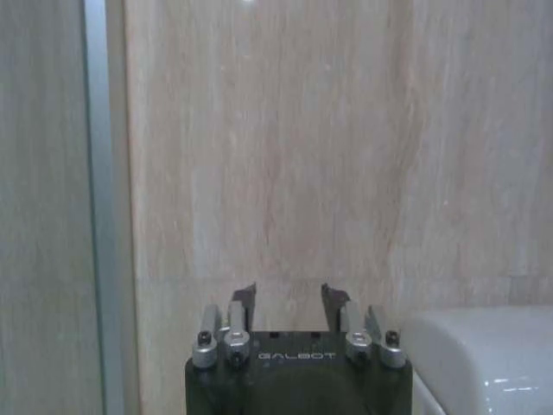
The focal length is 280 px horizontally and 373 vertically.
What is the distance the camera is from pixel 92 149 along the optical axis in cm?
31.9

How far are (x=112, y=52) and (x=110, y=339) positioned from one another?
0.26 meters

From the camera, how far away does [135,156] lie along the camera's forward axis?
1.179 ft

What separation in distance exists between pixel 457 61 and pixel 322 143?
8.58 inches

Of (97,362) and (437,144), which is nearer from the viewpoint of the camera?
(97,362)

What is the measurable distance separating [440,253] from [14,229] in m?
0.57

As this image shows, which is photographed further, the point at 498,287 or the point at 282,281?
the point at 498,287

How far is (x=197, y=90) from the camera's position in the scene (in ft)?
1.20

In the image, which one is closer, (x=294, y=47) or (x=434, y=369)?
(x=434, y=369)

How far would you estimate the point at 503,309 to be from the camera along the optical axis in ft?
1.22

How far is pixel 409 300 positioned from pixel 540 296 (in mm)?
233

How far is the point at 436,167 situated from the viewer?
1.354 feet

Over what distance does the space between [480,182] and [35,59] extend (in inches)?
23.91

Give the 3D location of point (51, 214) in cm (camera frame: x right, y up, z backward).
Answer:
(-27.9, -0.3, -34.4)

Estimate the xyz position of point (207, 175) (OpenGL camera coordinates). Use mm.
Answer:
(-94, 36, -371)

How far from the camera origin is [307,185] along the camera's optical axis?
0.39m

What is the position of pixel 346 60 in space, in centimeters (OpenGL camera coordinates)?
(9.3, 15.6, -38.7)

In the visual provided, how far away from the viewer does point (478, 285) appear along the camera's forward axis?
1.446 feet

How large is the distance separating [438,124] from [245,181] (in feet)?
0.94

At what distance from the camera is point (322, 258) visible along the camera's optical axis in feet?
1.29

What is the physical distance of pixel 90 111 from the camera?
316 mm
